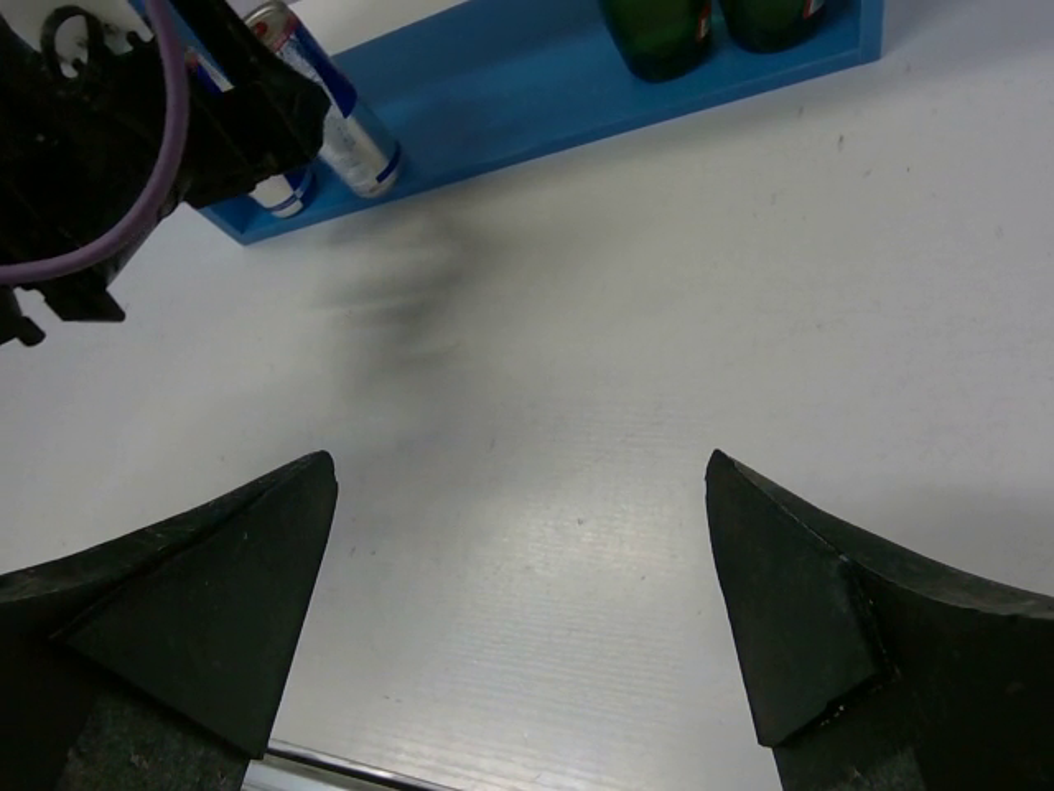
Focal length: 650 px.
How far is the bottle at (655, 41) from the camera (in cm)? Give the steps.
Real size ~ 6.2 cm
Edge pixels: (615, 41), (710, 41)
Size in the image = 710 - 615 = 95 px
Distance = focal length * real size / size in the image = 650 * 6.2 / 95 = 42.4 cm
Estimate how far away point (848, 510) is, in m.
0.297
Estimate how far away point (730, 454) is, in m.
0.329
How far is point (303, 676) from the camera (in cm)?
37.3
